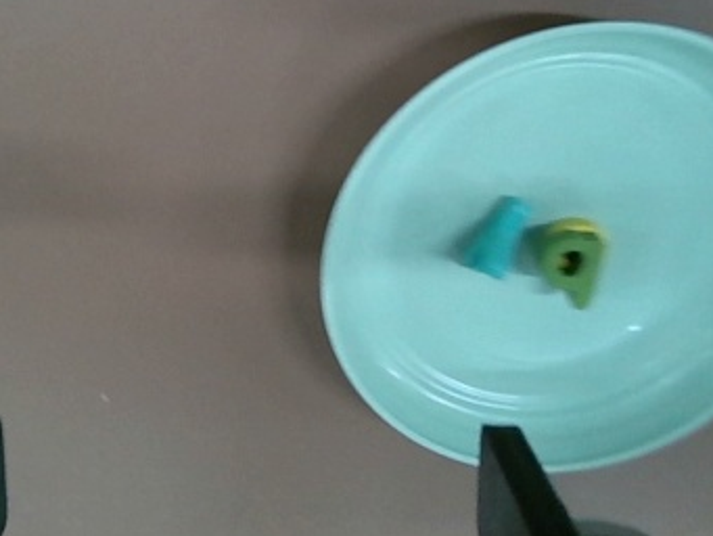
> left/right distance from the fingertips to the blue plate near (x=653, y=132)
Reply in plain English.
The side offset from the fingertips to the blue plate works out to 14.9 cm to the right.
> In the tool frame, what's the up-or-down component of the offset to the blue plate from the tool axis? Reply in plain English.
The up/down offset of the blue plate from the tool axis, in the tool frame, is 4.8 cm up.
> Robot, how far forward along the gripper's axis is the blue plate from your fingertips? Reply in plain English.
The forward distance from the fingertips along the approach axis to the blue plate is 15.5 cm.
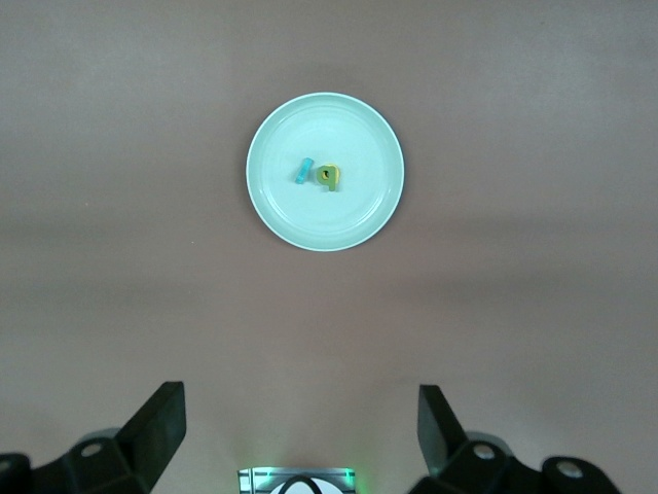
> left/right distance from the fingertips to the blue plate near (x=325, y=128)
Reply in plain English.
The side offset from the fingertips to the blue plate works out to 0.6 cm to the right.
> In the tool frame, what's the up-or-down component of the offset to the blue plate from the tool axis? Reply in plain English.
The up/down offset of the blue plate from the tool axis, in the tool frame, is 17.1 cm up.
> Robot, how far forward along the gripper's axis is the blue plate from your fingertips? Reply in plain English.
The forward distance from the fingertips along the approach axis to the blue plate is 36.0 cm.
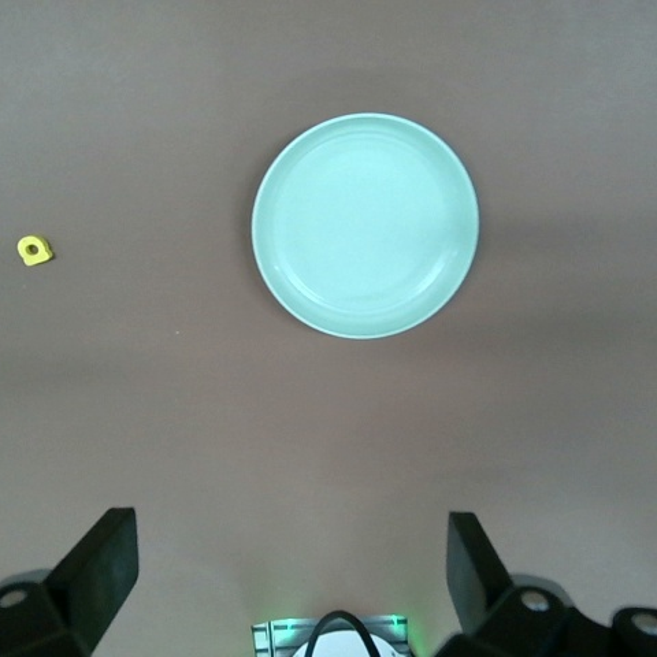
> left/right distance from the fingertips to the blue plate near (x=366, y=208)
Reply in plain English.
The side offset from the fingertips to the blue plate works out to 4.5 cm to the right.
> In the tool frame, what's the up-or-down component of the offset to the blue plate from the tool axis? Reply in plain English.
The up/down offset of the blue plate from the tool axis, in the tool frame, is 13.2 cm up.
> Robot, how far forward along the gripper's axis is the blue plate from your fingertips? Reply in plain English.
The forward distance from the fingertips along the approach axis to the blue plate is 33.0 cm.
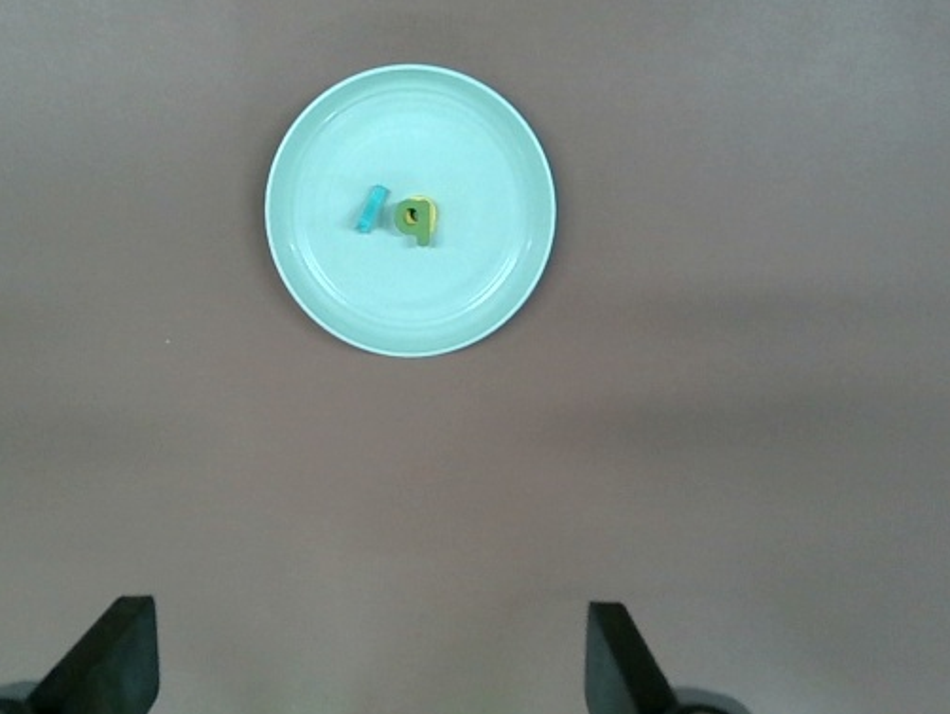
> left/right distance from the fingertips to the blue plate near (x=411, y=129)
Reply in plain English.
The side offset from the fingertips to the blue plate works out to 0.4 cm to the right.
> In the tool frame, what's the up-or-down component of the offset to the blue plate from the tool axis? Reply in plain English.
The up/down offset of the blue plate from the tool axis, in the tool frame, is 17.1 cm up.
> Robot, how far forward along the gripper's axis is the blue plate from your fingertips? Reply in plain English.
The forward distance from the fingertips along the approach axis to the blue plate is 36.1 cm.
